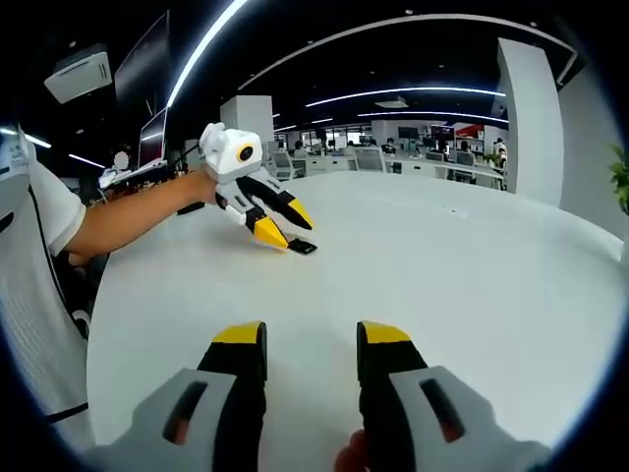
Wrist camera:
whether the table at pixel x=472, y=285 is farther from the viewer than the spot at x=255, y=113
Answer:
no
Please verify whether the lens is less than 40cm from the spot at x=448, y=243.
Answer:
yes
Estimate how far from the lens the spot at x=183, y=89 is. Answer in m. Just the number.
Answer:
2.891
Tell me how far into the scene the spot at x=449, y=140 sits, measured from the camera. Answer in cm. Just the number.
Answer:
342.4
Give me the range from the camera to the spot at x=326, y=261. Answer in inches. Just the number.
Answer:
9.4
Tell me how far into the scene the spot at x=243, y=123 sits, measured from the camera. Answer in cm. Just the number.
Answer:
399.8
